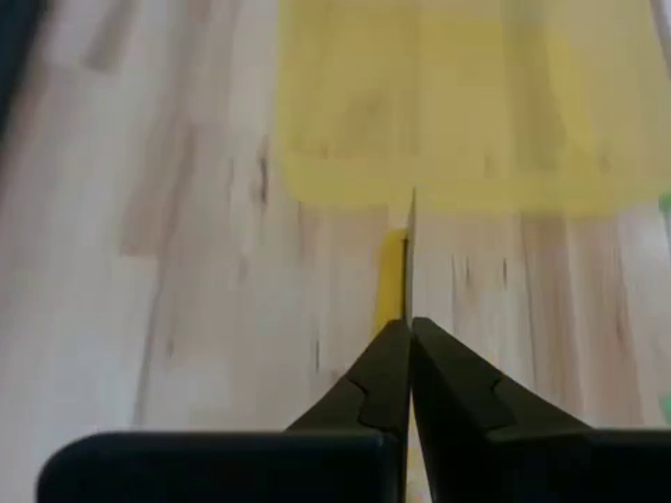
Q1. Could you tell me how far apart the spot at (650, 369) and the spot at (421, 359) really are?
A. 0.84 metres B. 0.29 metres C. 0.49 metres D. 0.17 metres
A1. B. 0.29 metres

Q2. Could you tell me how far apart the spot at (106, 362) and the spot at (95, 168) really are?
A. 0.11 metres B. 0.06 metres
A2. A. 0.11 metres

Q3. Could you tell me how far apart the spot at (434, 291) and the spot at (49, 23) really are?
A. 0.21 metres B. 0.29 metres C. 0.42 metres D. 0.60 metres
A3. B. 0.29 metres

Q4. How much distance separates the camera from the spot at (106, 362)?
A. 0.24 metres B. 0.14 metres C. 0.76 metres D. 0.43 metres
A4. A. 0.24 metres

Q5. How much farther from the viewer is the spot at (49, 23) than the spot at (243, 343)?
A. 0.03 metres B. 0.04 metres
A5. B. 0.04 metres

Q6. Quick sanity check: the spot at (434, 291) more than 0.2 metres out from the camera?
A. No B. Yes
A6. B. Yes

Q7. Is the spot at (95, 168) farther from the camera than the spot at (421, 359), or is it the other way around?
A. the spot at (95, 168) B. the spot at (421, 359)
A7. A. the spot at (95, 168)

